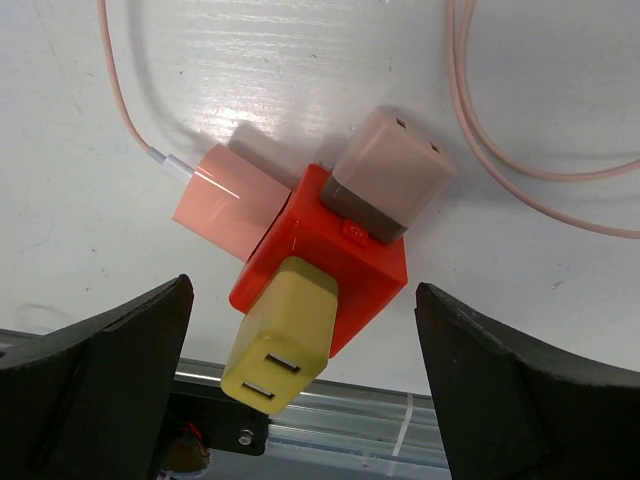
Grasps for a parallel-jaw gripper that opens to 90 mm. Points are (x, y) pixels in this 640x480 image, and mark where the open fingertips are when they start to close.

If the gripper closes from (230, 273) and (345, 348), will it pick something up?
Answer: Yes

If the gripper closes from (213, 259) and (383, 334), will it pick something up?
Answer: Yes

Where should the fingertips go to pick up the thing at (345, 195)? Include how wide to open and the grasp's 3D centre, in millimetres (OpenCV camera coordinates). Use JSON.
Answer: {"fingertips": [[238, 251], [376, 322]], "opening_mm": 60, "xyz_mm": [-3, 17, 149]}

